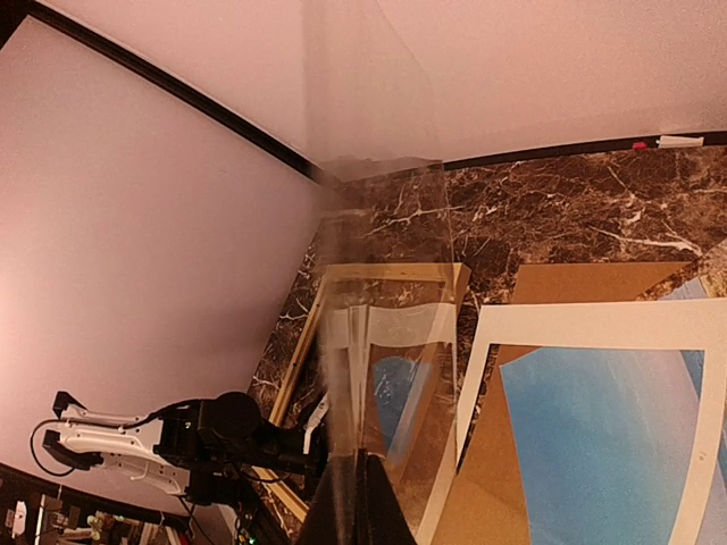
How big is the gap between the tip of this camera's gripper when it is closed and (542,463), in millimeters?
335

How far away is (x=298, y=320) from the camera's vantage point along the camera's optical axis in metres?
0.836

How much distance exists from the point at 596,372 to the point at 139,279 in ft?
2.813

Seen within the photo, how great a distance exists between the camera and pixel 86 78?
664mm

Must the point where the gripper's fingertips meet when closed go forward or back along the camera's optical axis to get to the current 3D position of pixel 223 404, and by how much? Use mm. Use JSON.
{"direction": "forward", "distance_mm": 299}

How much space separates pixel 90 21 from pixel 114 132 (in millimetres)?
275

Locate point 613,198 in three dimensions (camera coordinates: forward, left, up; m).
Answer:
(0.387, -0.310, 0.090)

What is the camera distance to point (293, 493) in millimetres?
577

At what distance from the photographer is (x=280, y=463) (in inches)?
16.64

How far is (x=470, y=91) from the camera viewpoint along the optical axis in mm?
480

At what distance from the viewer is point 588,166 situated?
1.413ft

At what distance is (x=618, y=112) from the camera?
0.377m

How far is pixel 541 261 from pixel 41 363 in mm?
976

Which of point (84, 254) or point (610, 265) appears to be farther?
point (84, 254)

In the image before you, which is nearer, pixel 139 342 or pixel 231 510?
pixel 231 510

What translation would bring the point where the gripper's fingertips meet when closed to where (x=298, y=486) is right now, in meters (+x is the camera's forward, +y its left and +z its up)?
(0.496, 0.094, -0.310)

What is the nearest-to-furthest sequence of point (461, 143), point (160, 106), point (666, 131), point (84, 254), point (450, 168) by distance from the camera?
point (666, 131)
point (461, 143)
point (450, 168)
point (84, 254)
point (160, 106)

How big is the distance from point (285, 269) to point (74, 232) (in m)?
0.524

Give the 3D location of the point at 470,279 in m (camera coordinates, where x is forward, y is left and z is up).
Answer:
(0.518, -0.161, -0.009)

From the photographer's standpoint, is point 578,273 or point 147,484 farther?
point 147,484

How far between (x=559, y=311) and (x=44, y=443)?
0.688 metres

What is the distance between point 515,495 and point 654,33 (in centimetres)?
49.5

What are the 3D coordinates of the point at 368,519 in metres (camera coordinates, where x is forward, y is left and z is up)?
(0.065, -0.003, -0.047)

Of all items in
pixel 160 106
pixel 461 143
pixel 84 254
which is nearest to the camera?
pixel 461 143

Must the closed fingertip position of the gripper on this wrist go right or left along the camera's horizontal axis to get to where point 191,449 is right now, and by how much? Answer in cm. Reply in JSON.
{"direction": "left", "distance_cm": 19.3}

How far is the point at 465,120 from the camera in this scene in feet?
1.793

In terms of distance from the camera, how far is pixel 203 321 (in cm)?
86.8
